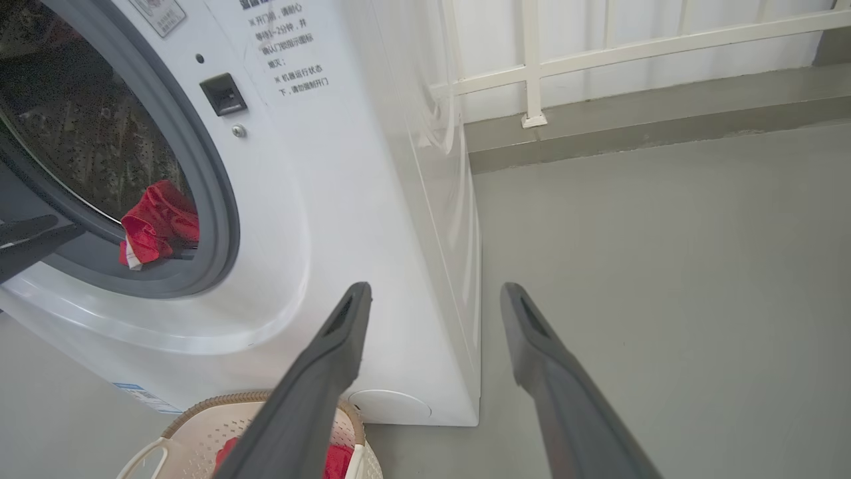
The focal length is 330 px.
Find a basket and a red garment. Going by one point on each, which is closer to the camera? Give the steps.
Basket: at (214, 421), depth ≈ 45.6 cm
Red garment: at (161, 220), depth ≈ 38.0 cm
Depths: 38.0 < 45.6
Closer to the camera: red garment
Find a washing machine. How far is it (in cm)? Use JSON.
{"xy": [270, 102], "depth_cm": 18.0}
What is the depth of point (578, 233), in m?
0.734
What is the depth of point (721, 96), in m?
0.890
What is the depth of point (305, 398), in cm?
6.7
